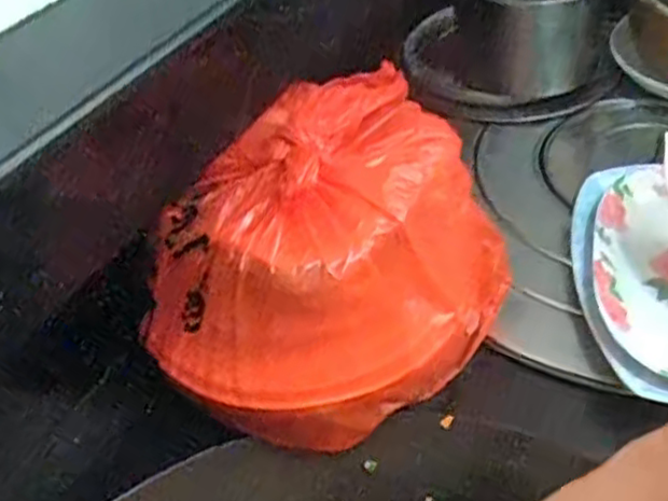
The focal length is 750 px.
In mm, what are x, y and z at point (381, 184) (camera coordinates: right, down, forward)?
(32, -44, 497)

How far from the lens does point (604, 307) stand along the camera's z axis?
1.829 feet

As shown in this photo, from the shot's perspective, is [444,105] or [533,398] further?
[444,105]

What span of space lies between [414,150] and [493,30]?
0.368m

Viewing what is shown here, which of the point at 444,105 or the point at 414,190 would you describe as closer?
the point at 414,190

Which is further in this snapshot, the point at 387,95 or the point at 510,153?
the point at 510,153

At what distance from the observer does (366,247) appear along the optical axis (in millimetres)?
467

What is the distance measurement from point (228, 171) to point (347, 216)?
94mm

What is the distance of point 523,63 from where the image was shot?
85.0 centimetres

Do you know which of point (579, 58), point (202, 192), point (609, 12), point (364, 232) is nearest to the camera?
point (364, 232)

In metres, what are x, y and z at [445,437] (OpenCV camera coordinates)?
(0.084, 0.141, 0.553)

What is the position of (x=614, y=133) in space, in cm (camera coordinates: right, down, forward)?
(31.1, -13.1, 80.6)

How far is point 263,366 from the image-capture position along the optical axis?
1.652ft

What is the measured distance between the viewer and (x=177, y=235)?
516 mm

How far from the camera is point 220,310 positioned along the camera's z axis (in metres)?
0.501

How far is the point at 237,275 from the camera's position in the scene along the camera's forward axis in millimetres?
486

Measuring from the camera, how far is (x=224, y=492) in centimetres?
54.4

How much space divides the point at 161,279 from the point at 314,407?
0.136 metres

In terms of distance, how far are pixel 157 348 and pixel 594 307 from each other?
12.88 inches

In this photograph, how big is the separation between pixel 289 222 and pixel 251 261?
0.115 ft

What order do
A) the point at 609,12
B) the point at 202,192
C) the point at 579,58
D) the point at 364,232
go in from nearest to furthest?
the point at 364,232
the point at 202,192
the point at 609,12
the point at 579,58

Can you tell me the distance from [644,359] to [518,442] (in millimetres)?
110

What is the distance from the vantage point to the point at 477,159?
2.407 ft
